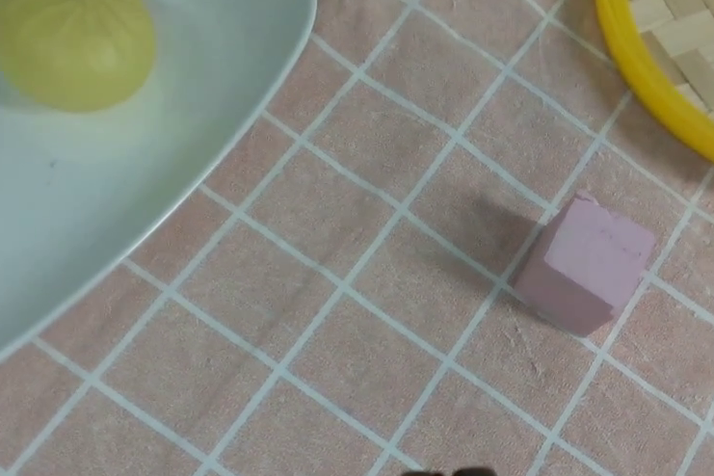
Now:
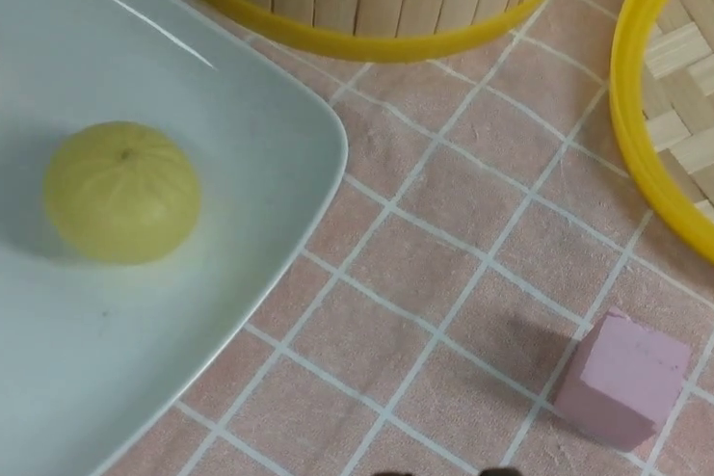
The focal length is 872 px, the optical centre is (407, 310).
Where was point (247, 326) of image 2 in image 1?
[202, 188]
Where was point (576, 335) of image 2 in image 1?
[541, 220]
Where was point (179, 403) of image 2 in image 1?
[129, 262]
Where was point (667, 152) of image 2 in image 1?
[649, 34]
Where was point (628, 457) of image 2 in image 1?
[584, 342]
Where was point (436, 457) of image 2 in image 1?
[393, 332]
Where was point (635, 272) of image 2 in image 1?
[606, 158]
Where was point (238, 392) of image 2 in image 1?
[192, 255]
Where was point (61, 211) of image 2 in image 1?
[5, 47]
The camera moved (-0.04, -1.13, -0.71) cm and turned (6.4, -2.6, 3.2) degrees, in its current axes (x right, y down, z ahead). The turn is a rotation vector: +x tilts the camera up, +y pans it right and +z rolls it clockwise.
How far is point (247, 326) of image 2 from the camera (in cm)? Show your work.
In image 1: (202, 188)
Lens distortion: small
Without the rotation = (202, 188) rotated by (-6.4, 2.6, -3.2) degrees = (241, 297)
Shift in y = 297 - 326 = -29 px
Pixels from centre = 297 - 310 = -13 px
Depth = (focal length × move down - pixels from centre × move ahead) / shift = (872 × (-1.13) - (-13) × (-0.71)) / (-29) = (-985.36 - 9.23) / (-29) = -994.59 / (-29) = 34.3 cm
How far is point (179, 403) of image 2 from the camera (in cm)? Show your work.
In image 1: (129, 262)
Lens distortion: small
Without the rotation = (129, 262) rotated by (-6.4, 2.6, -3.2) degrees = (172, 374)
Shift in y = 374 - 403 = -29 px
Pixels from centre = 374 - 310 = 64 px
Depth = (focal length × move down - pixels from centre × move ahead) / shift = (872 × (-1.13) - 64 × (-0.71)) / (-29) = (-985.36 - (-45.44)) / (-29) = -939.92 / (-29) = 32.4 cm
